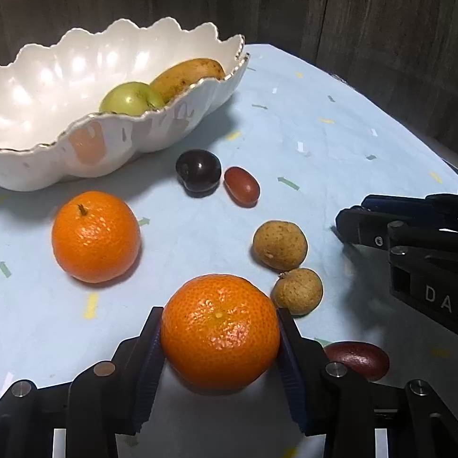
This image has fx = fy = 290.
[request] Measure the width of the dark plum at column 198, row 168 from the image. Answer in cm. Reply in plain English.
[reply] Width-wise, the dark plum at column 198, row 168 comes in at 2.6 centimeters.
[request] Roughly how far is the scalloped white bowl at column 30, row 127 from the green apple at column 129, row 97 in the actual scene, in cm? Reply in plain English.
[reply] Measured in 3D, the distance from the scalloped white bowl at column 30, row 127 to the green apple at column 129, row 97 is 13.7 centimeters.
